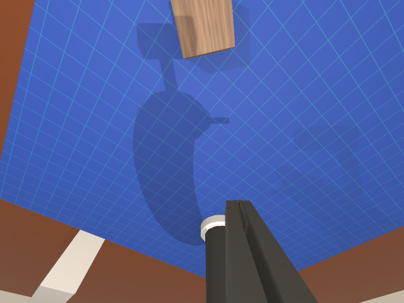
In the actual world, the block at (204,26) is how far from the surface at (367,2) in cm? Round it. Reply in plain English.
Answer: Just about 19 centimeters.
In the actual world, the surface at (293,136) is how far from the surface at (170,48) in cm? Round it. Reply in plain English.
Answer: Just about 22 centimeters.
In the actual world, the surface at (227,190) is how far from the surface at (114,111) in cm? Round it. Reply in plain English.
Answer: Just about 24 centimeters.
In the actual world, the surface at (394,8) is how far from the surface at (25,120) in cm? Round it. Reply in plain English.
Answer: Just about 51 centimeters.
